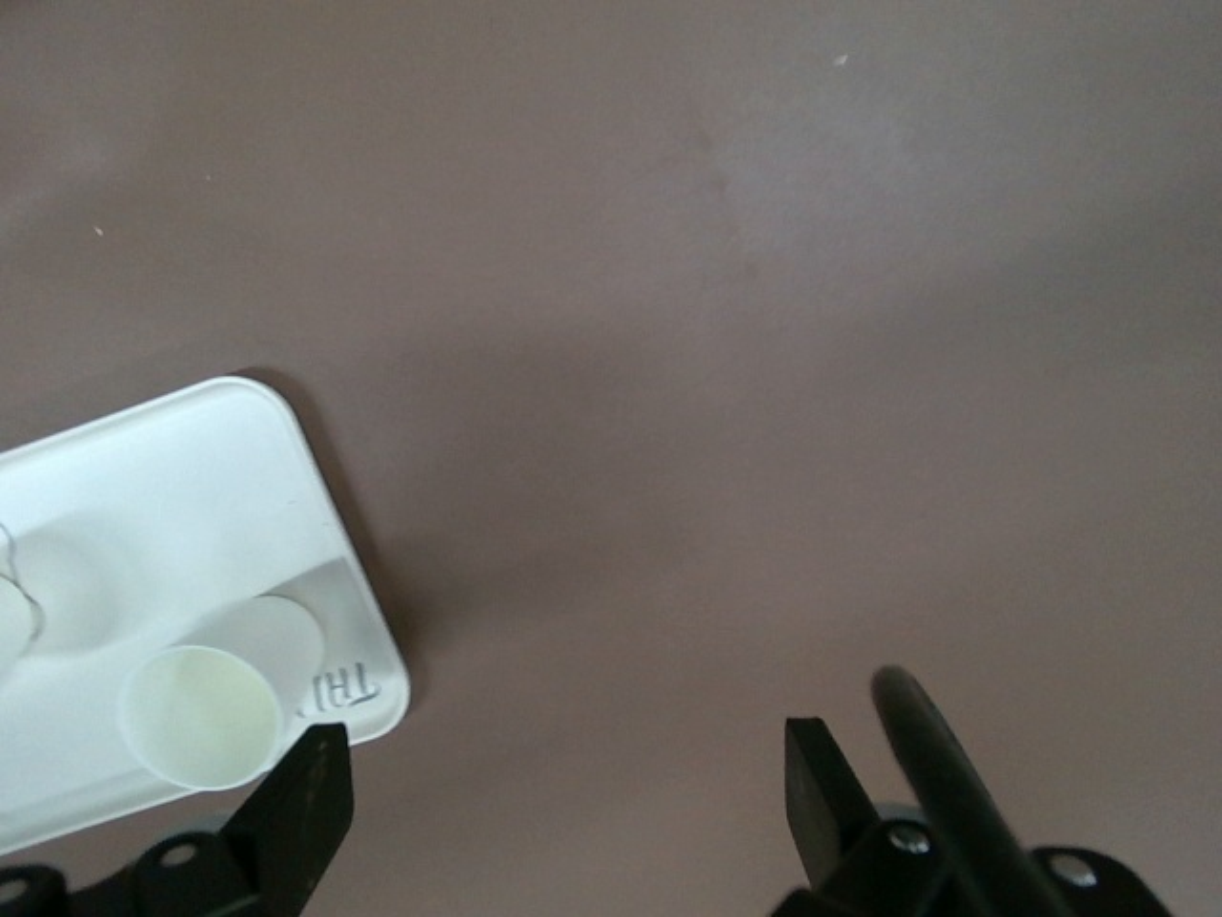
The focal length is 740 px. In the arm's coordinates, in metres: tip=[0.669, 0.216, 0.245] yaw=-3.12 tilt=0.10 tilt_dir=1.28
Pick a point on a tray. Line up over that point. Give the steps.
Tray: pixel (159, 514)
Going straight down, the gripper lands at: (604, 474)
Gap right in the picture ≈ -0.246 m
Gap up in the picture ≈ -0.018 m
Picture right, in the arm's axes = (cos(yaw), sin(yaw)) = (cos(-3.12), sin(-3.12)) = (-1.000, -0.022)
Picture up, in the arm's axes = (-sin(yaw), cos(yaw)) = (0.022, -1.000)
Move = gap right × picture right + gap up × picture up = -0.246 × (-1.000, -0.022) + (-0.018) × (0.022, -1.000) = (0.246, 0.023) m
Goal = tip + move = (0.669, 0.216) + (0.246, 0.023) = (0.915, 0.239) m
Distance to move = √(0.246² + 0.023²) = 0.247 m
Lined up before the move (within 0.02 m)? 0.247 ≥ 0.02, so no
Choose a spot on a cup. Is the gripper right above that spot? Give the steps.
Cup: pixel (210, 702)
Going straight down, the gripper lands at: (604, 474)
Gap right in the picture ≈ -0.207 m
Gap up in the picture ≈ -0.109 m
Picture right, in the arm's axes = (cos(yaw), sin(yaw)) = (cos(-3.12), sin(-3.12)) = (-1.000, -0.022)
Picture up, in the arm's axes = (-sin(yaw), cos(yaw)) = (0.022, -1.000)
Move = gap right × picture right + gap up × picture up = -0.207 × (-1.000, -0.022) + (-0.109) × (0.022, -1.000) = (0.205, 0.114) m
Goal = tip + move = (0.669, 0.216) + (0.205, 0.114) = (0.874, 0.330) m
Distance to move = √(0.205² + 0.114²) = 0.235 m
Lined up (within 0.02 m)? 0.235 ≥ 0.02, so no
